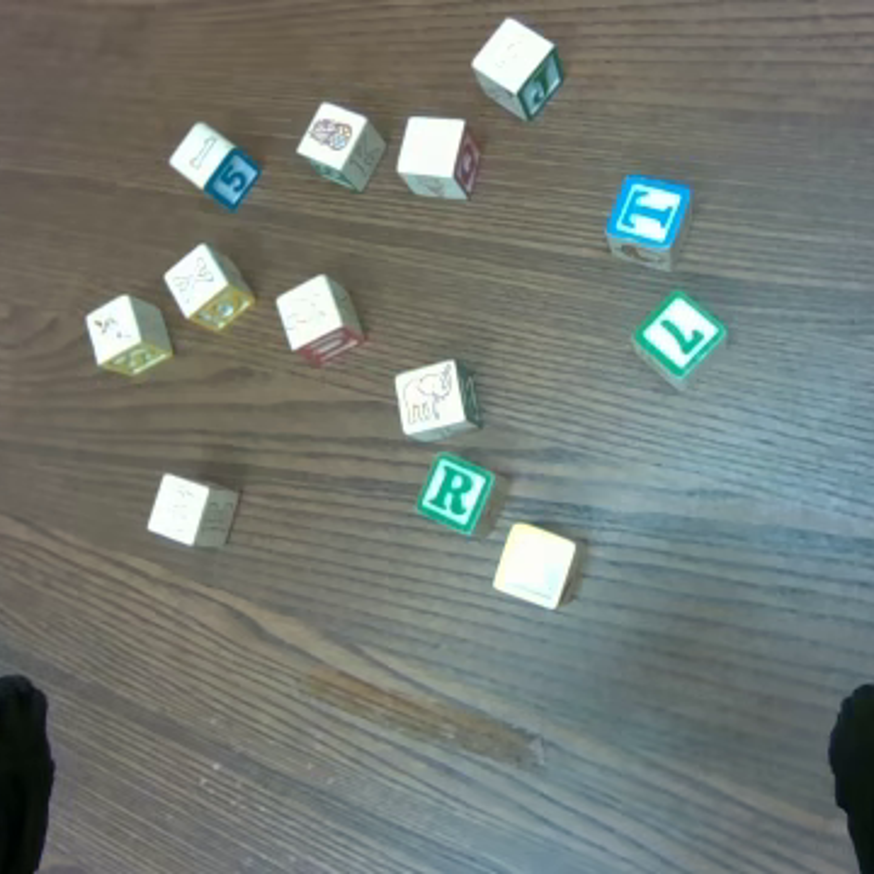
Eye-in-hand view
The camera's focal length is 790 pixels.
Which vertical edge of the frame is not the closest one to the blue-lettered cube at (647, 222), left or right?
1: right
2: left
Answer: 2
If the robot shifts sideways to the camera's left, does it go away from or toward the blue-lettered cube at (647, 222)?
1: away from
2: toward
Answer: 1
